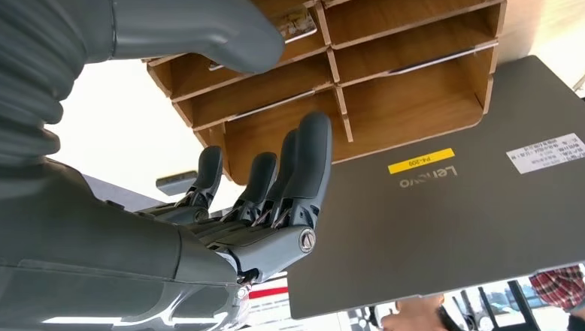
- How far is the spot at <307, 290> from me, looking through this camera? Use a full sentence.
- From where the picture was taken, the spot at <307, 290> is about 343 millimetres away.
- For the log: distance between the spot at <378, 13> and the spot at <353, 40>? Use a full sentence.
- The spot at <378, 13> and the spot at <353, 40> sit about 26 millimetres from each other.
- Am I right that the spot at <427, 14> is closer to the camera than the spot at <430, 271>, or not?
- yes
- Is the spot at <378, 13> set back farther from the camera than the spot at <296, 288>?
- no
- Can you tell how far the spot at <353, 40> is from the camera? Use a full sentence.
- In this image, the depth of the spot at <353, 40> is roughly 192 millimetres.
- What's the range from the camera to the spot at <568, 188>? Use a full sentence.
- Relative to the camera, the spot at <568, 188> sits at a depth of 312 millimetres.
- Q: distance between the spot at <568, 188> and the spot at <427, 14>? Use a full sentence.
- The distance separating the spot at <568, 188> and the spot at <427, 14> is roughly 246 millimetres.
